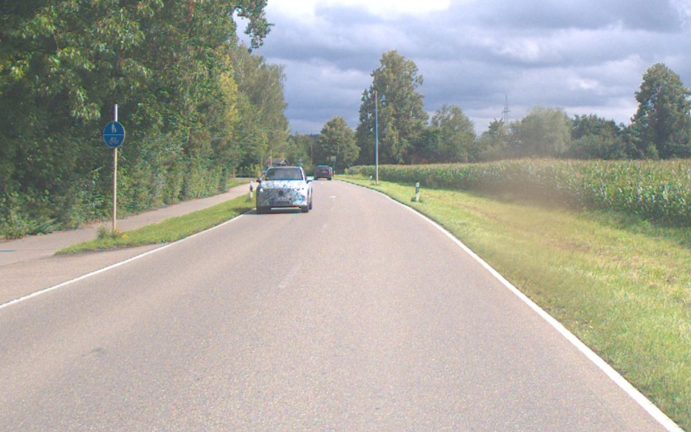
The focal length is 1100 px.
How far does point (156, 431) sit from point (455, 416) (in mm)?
1809

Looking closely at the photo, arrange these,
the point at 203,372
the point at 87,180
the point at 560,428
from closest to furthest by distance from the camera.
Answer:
the point at 560,428 → the point at 203,372 → the point at 87,180

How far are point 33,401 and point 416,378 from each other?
8.92 ft

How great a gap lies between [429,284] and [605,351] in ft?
18.1

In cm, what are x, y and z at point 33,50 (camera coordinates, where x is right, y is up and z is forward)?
(-804, 408, 2880)

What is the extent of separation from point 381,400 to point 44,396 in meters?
2.32

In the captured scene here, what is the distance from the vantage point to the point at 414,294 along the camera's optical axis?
13822mm

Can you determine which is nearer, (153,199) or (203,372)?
(203,372)

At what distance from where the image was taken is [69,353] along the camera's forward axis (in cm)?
932

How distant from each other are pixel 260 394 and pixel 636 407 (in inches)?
100

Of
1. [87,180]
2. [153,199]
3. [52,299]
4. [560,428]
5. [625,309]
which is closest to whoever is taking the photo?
[560,428]

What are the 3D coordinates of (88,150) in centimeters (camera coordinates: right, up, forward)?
(-843, 206, 3669)

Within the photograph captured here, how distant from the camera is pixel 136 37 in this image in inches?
1099

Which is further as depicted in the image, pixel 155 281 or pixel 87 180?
pixel 87 180

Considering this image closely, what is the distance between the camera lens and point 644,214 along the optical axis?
3508cm

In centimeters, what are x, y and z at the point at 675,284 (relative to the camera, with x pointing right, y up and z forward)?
(502, -99, 1657)

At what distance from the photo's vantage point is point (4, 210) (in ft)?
101

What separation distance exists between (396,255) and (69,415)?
13.1 metres

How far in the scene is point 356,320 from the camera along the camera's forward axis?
11.3m

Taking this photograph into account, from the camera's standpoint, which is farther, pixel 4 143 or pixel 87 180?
pixel 87 180

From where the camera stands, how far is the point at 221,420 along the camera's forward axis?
686 centimetres

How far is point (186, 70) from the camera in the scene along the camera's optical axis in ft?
130

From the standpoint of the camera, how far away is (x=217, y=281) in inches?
605
